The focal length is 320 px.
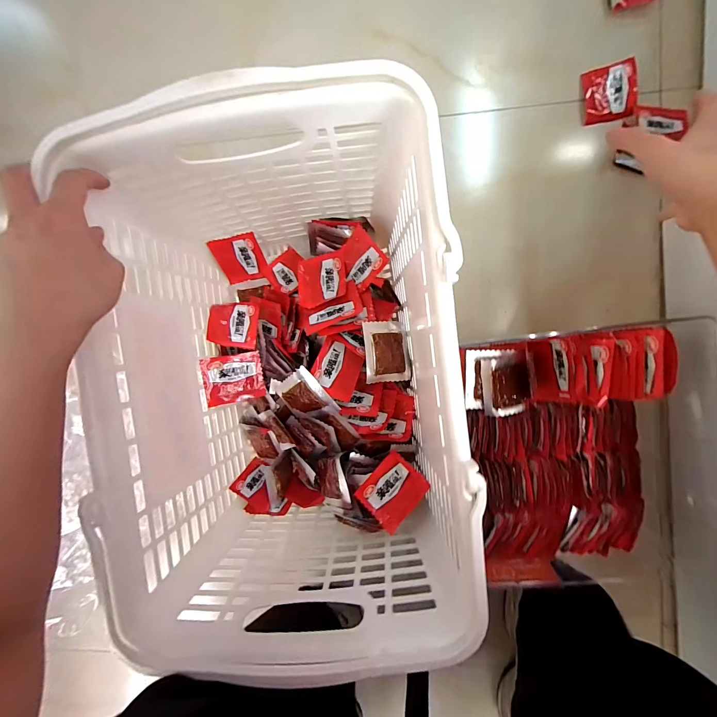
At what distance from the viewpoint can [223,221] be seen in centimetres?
37.1

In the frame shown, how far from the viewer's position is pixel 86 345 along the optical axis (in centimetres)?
26.1

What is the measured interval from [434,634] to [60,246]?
40.2cm

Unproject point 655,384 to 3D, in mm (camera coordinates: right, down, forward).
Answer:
(301, 26, 329)

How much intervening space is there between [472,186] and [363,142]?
8.41 inches

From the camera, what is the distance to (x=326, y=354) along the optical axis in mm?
398

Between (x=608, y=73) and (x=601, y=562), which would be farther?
(x=601, y=562)

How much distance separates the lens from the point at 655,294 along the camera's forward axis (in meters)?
0.426

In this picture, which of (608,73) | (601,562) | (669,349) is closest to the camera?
(669,349)

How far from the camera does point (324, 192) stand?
1.130 ft

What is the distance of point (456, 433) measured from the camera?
242mm

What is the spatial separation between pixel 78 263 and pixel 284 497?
35.4 centimetres

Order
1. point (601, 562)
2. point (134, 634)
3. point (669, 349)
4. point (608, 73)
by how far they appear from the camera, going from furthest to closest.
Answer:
point (601, 562) > point (608, 73) > point (669, 349) > point (134, 634)

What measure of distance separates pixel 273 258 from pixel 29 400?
32.9 centimetres

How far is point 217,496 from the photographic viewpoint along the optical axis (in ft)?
1.323

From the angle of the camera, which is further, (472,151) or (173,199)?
(472,151)

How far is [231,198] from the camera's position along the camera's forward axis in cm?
33.7

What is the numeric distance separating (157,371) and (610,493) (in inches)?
21.25

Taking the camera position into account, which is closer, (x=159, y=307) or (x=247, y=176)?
(x=247, y=176)

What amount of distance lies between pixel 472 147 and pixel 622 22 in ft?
0.807

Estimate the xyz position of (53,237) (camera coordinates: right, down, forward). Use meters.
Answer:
(-0.208, -0.083, 0.221)

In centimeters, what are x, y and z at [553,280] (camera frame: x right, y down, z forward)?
(26.8, -10.8, 44.6)

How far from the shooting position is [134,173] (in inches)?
10.98
